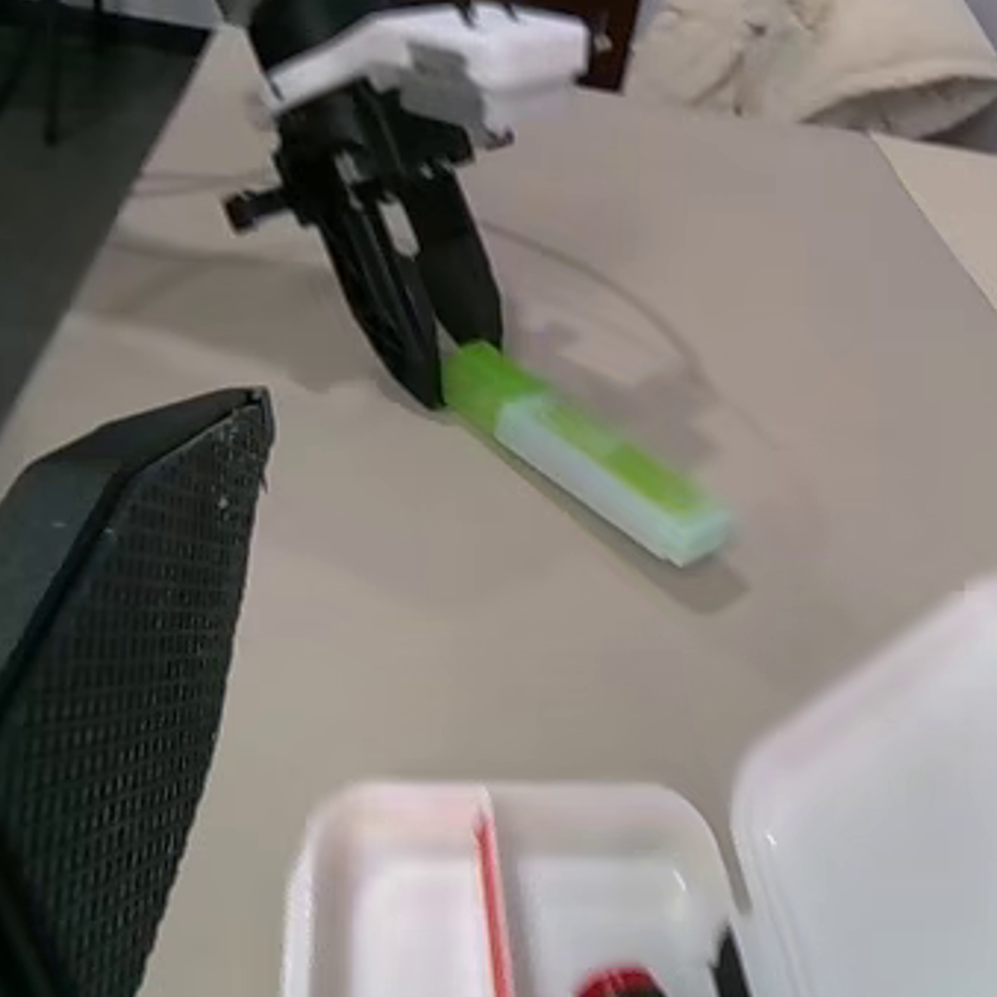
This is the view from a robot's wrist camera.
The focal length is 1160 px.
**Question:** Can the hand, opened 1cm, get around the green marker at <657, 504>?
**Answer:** no

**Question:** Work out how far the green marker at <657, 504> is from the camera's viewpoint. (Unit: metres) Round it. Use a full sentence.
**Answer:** The green marker at <657, 504> appears at a camera distance of 0.34m.

